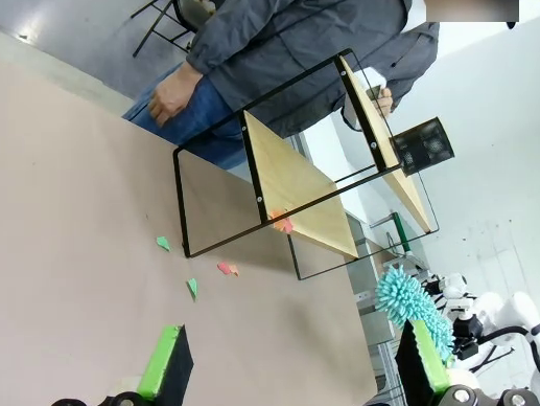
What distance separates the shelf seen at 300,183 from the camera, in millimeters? About 694mm.
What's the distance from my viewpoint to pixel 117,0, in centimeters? About 254.7cm.
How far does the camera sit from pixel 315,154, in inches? About 58.0in.
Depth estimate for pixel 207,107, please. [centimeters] About 82.3cm.
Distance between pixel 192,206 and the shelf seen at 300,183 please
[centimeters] About 20.0cm.
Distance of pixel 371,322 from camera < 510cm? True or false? True.
